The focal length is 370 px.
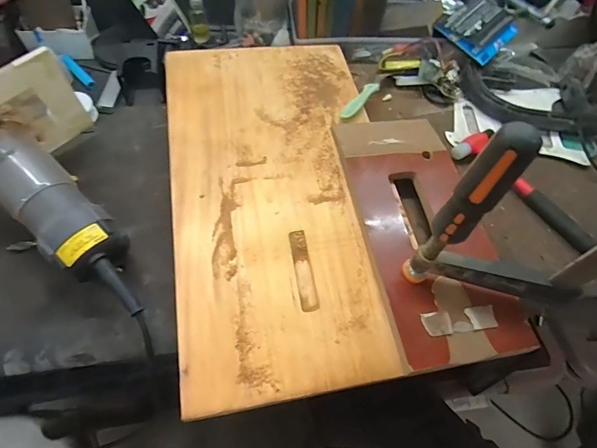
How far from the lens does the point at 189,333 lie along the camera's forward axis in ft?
1.230

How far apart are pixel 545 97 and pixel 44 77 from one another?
771mm

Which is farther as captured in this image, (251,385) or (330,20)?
(330,20)

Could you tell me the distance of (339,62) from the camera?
0.610 m

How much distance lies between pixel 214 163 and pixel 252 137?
0.067 m

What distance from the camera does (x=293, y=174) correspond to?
0.485 meters

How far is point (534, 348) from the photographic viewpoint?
387 mm

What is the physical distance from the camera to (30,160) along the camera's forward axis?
1.321ft

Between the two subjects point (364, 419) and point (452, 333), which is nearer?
point (452, 333)

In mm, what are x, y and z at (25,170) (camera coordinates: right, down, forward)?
(-293, -57, 393)

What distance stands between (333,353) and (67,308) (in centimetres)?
30.0

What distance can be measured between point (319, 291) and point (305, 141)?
0.219m

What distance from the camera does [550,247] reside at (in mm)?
492

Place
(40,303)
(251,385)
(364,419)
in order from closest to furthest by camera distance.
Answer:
(251,385), (40,303), (364,419)

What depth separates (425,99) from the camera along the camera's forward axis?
2.062 feet

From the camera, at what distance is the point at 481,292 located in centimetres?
40.5

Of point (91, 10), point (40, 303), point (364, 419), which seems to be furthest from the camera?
point (91, 10)

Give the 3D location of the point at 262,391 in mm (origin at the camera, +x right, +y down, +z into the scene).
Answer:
(-35, 162, 353)

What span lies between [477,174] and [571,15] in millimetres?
696

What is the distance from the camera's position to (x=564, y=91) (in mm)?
633

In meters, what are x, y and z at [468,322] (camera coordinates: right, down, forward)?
(0.183, 0.106, 0.396)

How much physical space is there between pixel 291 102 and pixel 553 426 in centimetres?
118.4
